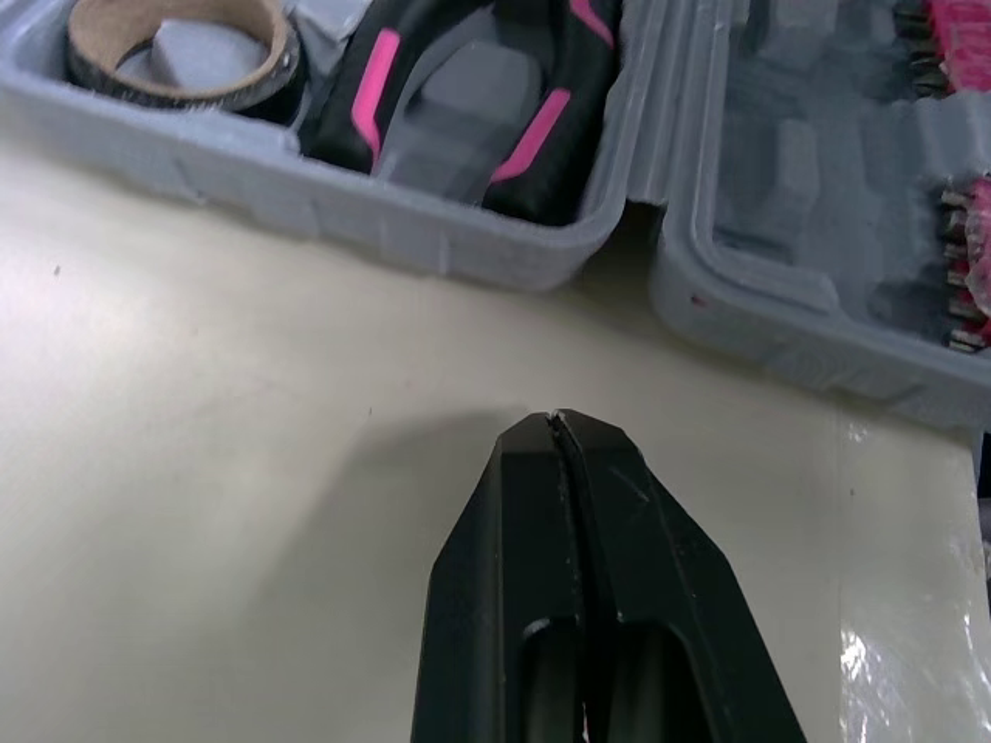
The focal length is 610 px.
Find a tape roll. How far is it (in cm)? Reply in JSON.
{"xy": [109, 30], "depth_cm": 11.9}
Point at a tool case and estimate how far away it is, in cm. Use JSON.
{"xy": [765, 119], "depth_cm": 14.1}
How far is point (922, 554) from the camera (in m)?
0.105
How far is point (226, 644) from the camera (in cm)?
8.5
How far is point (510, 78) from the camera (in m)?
0.135
